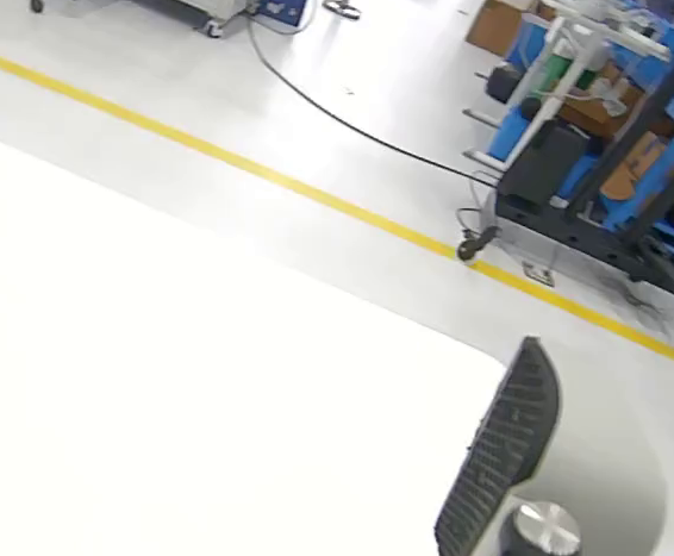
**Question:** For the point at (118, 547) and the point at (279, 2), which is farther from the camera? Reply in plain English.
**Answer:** Of the pair the point at (118, 547) and the point at (279, 2), the one farther out is the point at (279, 2).

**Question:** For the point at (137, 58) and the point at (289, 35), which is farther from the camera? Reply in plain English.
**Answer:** Of the pair the point at (137, 58) and the point at (289, 35), the one farther out is the point at (289, 35).

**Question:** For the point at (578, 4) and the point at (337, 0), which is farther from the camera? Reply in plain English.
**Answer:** Of the pair the point at (578, 4) and the point at (337, 0), the one farther out is the point at (337, 0).

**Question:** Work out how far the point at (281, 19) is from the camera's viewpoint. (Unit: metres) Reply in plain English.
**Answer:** The point at (281, 19) is at a depth of 3.7 m.

